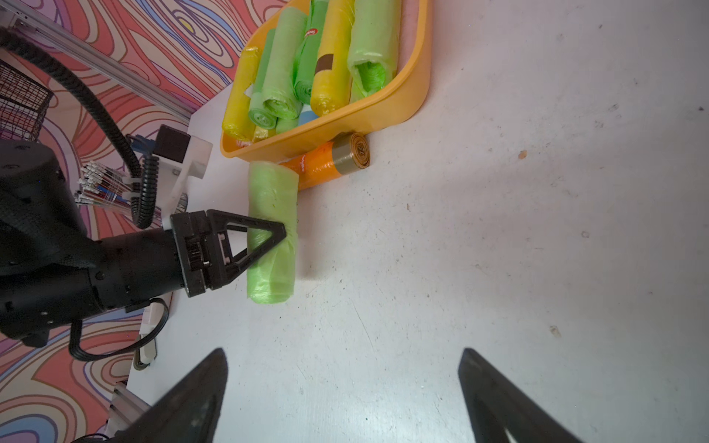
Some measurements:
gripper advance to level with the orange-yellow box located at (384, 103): 8.7 in
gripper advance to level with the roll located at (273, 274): 6.2 in
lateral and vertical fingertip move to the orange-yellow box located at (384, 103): right 1.6 in; up 2.9 in
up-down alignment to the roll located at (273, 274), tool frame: down 3.2 in
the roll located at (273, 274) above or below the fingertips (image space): above
